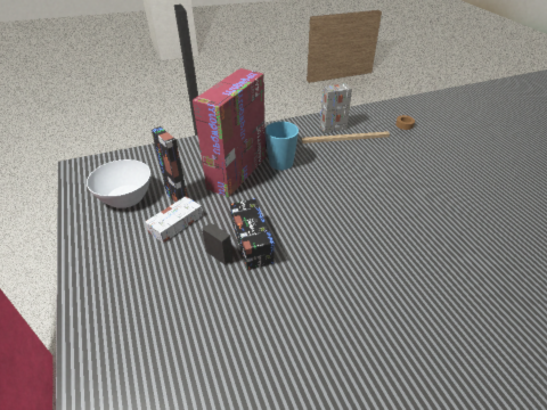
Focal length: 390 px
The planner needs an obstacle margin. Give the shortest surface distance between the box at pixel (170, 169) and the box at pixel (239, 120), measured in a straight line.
5.7 cm

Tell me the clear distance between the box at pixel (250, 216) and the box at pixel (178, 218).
7.1 cm

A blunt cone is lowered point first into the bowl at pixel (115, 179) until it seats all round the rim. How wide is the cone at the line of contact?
12.7 cm

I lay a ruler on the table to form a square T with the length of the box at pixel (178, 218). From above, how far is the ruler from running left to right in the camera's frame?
41°

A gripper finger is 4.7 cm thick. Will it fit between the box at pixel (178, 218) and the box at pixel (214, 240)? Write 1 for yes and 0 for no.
1

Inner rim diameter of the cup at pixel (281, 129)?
7.6 cm

